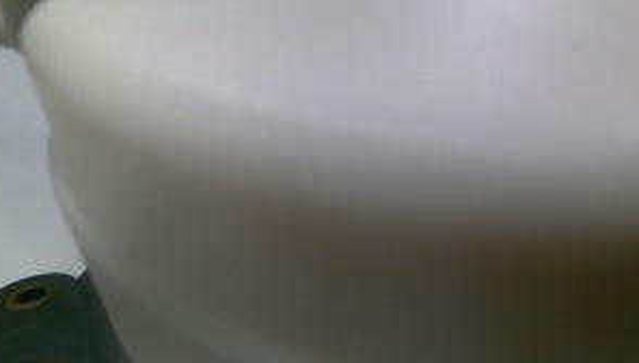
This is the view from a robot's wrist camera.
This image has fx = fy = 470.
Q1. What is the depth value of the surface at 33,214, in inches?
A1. ~9 in

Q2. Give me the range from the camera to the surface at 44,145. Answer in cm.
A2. ~26 cm

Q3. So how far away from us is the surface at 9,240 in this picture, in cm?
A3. ~21 cm

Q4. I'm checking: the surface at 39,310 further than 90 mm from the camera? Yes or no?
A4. no

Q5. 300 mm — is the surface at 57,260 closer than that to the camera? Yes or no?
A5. yes

